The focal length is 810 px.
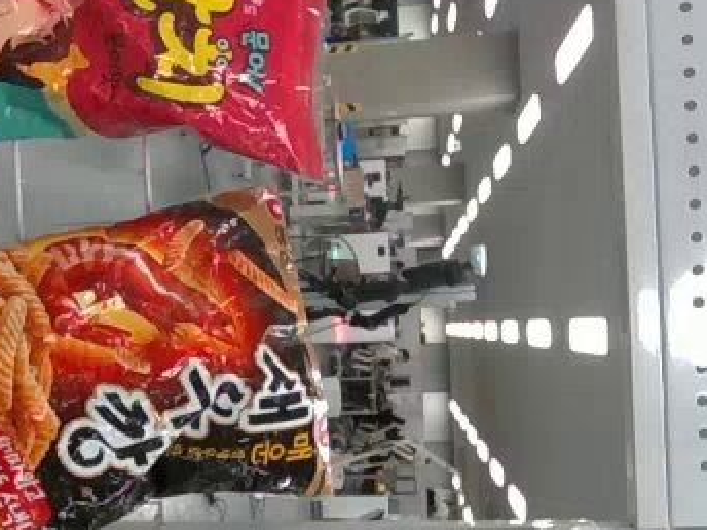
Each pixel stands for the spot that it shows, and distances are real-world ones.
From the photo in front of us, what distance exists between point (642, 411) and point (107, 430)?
0.848 feet

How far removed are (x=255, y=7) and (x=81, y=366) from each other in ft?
0.646

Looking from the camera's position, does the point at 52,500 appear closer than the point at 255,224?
Yes

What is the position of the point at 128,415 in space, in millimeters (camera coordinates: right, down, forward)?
(-100, 68, 349)

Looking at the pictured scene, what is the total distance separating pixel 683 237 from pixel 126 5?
29.0 cm

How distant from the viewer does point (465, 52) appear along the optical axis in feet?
21.236

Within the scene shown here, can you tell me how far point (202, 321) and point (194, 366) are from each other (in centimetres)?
2.3

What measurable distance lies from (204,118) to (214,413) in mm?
144

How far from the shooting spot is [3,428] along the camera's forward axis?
32.9cm

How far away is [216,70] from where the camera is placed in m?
0.396

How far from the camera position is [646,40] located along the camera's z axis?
427 mm

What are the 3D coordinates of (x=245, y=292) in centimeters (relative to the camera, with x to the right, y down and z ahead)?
(-5.3, 1.4, 39.7)

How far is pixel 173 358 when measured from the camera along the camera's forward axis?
1.202 feet

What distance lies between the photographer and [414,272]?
423.2 centimetres

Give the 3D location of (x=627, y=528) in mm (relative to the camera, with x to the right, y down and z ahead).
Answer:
(134, 131, 410)

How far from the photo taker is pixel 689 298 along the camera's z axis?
1.376 ft

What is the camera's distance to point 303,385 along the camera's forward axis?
1.336 feet

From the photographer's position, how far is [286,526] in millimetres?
420

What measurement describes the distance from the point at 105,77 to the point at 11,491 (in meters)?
0.198
